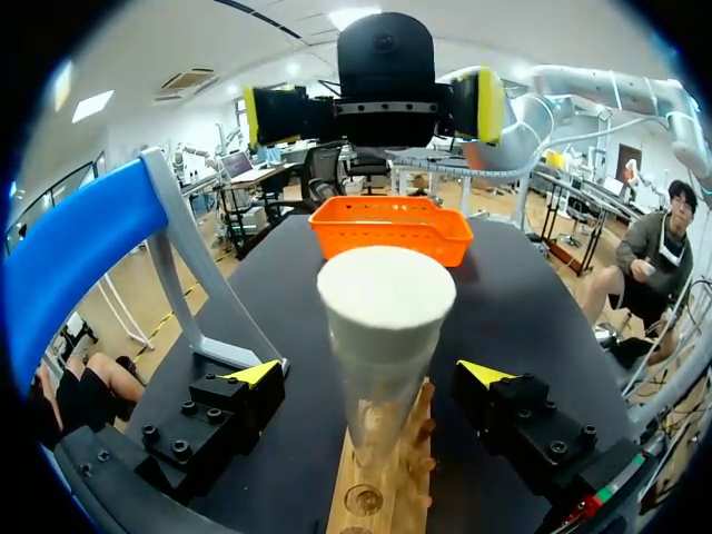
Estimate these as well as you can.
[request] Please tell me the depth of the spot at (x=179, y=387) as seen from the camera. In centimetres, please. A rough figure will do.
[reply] About 22 centimetres.
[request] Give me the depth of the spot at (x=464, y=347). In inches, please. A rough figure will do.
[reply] 11 inches from the camera.
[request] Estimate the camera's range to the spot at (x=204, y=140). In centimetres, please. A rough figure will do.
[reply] Somewhere near 371 centimetres.
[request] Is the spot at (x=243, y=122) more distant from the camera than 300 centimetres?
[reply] Yes.
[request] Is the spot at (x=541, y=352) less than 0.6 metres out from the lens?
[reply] Yes.
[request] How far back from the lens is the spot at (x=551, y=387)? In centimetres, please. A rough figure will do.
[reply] Estimated at 20 centimetres.
